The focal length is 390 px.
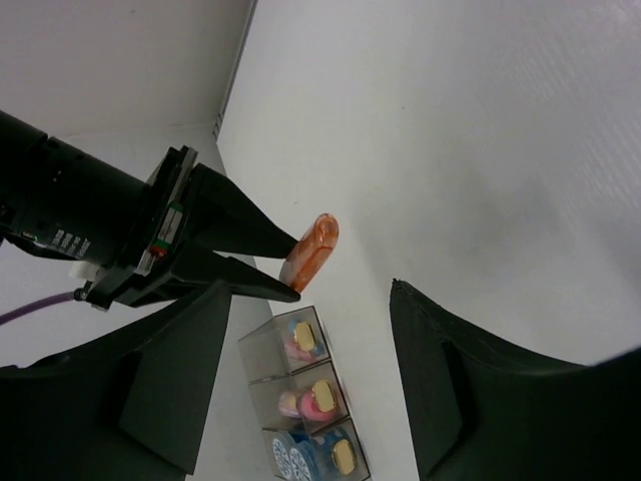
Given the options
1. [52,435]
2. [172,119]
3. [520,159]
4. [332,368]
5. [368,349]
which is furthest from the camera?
[172,119]

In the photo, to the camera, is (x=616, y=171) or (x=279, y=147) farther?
(x=279, y=147)

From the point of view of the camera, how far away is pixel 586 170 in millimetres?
232

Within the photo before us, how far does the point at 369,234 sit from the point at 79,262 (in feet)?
0.879

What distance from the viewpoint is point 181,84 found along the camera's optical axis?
0.770 meters

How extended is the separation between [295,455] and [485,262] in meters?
0.392

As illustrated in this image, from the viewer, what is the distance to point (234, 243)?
0.241 metres

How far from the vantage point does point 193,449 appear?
0.112 m

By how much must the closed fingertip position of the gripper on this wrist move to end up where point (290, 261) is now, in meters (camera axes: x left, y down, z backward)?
(0.013, -0.007, -0.081)

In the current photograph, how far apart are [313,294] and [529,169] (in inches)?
14.01

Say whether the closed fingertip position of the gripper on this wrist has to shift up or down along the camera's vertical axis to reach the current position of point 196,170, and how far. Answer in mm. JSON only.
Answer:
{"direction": "up", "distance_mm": 58}

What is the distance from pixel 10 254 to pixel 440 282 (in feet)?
2.285

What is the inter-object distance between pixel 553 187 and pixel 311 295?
1.224 feet

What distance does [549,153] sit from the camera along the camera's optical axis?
0.815 ft

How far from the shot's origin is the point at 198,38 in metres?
0.691

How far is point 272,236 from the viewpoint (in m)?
0.239

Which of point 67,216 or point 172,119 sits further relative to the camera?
point 172,119

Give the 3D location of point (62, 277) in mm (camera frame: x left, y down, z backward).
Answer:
(448, 62, -666)

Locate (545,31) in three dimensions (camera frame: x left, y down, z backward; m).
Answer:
(-0.135, -0.128, -0.238)

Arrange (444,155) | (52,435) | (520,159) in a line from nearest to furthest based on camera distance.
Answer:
(52,435), (520,159), (444,155)

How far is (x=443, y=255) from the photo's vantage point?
13.40 inches

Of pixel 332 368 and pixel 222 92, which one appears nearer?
pixel 332 368

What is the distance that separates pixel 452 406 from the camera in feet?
0.257

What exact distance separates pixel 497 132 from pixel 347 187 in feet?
0.641

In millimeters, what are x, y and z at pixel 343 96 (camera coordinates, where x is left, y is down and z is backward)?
(-20, -155, -423)

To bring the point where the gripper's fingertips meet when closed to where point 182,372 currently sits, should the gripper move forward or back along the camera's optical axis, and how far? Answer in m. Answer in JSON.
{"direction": "back", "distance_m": 0.046}

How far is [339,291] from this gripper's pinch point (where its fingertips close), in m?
0.354
